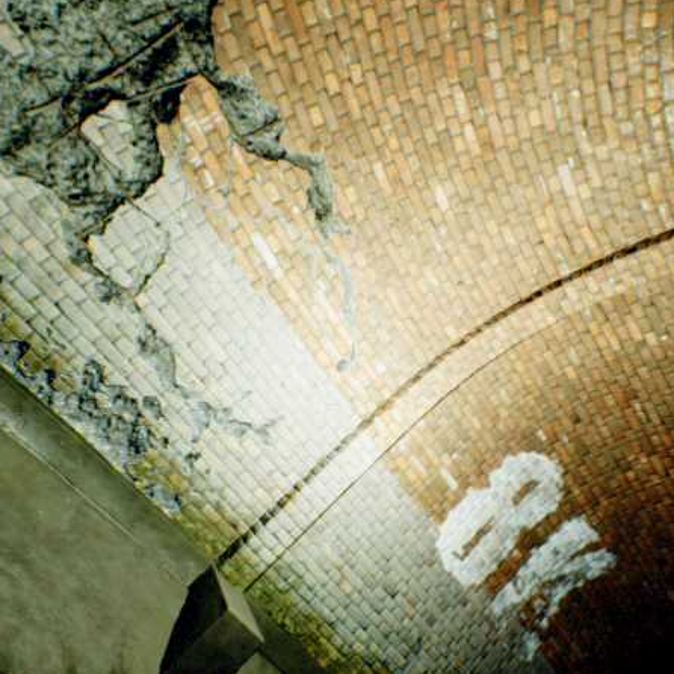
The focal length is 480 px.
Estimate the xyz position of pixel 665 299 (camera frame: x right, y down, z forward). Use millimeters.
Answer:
(2757, -299, 3872)

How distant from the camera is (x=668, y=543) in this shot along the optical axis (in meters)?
4.92

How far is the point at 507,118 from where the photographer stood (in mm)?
3685

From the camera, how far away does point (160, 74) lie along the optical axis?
10.2ft

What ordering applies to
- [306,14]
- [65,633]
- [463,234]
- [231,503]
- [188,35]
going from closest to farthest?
[65,633]
[188,35]
[306,14]
[231,503]
[463,234]

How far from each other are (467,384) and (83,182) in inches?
134

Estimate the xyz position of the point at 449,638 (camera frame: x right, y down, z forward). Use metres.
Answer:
(1.13, 3.02, 4.51)

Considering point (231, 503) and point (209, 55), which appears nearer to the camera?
point (209, 55)

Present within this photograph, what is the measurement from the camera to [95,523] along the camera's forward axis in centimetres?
318

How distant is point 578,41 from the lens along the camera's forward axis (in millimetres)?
3255

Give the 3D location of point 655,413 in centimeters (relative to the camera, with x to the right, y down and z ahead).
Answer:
(308, 74, 439)

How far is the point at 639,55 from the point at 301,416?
3468mm

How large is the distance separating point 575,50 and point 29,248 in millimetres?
3660

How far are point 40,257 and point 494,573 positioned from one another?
4765 millimetres

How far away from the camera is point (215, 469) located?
3787mm

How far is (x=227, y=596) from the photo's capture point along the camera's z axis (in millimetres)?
3145

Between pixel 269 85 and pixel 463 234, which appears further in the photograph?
pixel 463 234

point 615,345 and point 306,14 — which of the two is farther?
point 615,345

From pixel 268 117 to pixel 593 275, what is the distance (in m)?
2.77

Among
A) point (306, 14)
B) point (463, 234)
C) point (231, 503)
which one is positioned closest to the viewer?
point (306, 14)

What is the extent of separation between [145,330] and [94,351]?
34cm

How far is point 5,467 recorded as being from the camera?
285 centimetres

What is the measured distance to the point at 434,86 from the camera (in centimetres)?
365
